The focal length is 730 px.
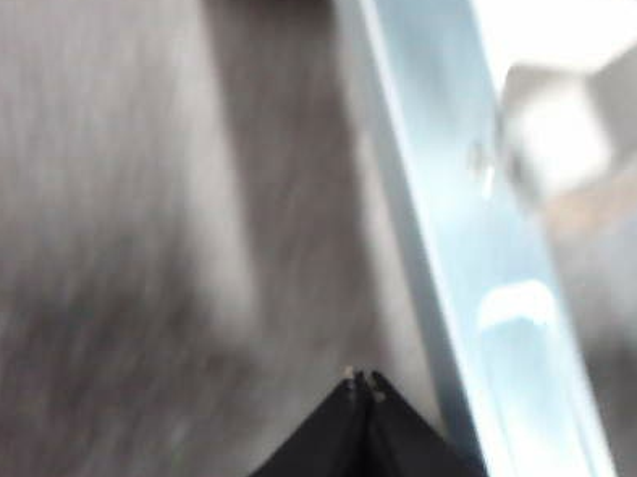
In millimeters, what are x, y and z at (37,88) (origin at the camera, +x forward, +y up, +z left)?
(137, 27, 50)

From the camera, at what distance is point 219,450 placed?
0.146m

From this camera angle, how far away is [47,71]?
0.138 m

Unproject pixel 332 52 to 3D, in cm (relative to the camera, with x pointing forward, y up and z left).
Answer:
(18.4, 4.6, -0.4)

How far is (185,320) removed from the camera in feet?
0.479

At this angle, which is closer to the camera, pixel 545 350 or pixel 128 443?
pixel 128 443

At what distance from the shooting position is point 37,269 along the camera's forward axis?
13.1 cm

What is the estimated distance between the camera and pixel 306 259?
6.61 inches

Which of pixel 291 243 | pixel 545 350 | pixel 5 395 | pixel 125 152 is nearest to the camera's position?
pixel 5 395

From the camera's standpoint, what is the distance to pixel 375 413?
4.36 inches

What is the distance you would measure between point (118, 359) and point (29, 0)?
67 mm

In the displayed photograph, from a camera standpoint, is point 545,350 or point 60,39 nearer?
point 60,39

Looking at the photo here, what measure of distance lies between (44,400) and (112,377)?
12 mm

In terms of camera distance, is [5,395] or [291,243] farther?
[291,243]

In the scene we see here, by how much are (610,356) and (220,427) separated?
5.65 inches

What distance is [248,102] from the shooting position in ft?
0.544

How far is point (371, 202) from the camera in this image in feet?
0.602

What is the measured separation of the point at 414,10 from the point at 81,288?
0.352 feet

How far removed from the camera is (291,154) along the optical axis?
0.171 meters

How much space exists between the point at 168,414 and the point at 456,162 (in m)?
0.093

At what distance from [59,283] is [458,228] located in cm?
9.3

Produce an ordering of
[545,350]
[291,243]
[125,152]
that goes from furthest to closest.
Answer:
[545,350] > [291,243] > [125,152]

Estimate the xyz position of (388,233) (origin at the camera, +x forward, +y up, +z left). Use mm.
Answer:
(185, 1, -18)
